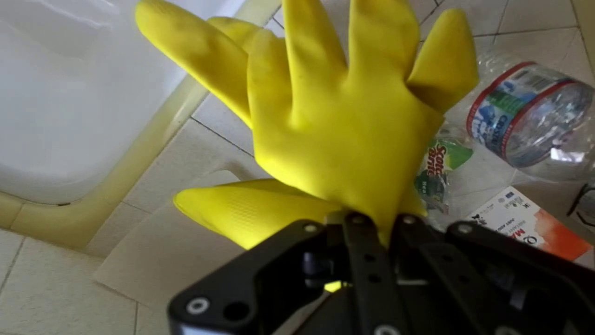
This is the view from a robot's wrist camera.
Q: Give the pixel coordinates of the tiled tabletop.
A: <46, 288>
Q: I want to know how far pixel <221, 117> is from the camera.
A: 310 mm
Q: How far back from the lens is pixel <558, 227>?
A: 436 mm
